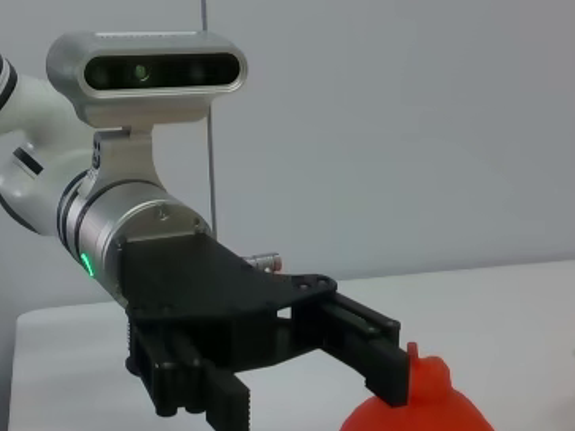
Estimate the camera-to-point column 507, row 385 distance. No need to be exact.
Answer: About 66 cm
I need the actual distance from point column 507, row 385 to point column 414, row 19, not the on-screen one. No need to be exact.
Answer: About 42 cm
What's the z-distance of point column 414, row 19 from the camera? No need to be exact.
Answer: About 95 cm
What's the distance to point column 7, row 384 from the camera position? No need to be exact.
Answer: About 89 cm
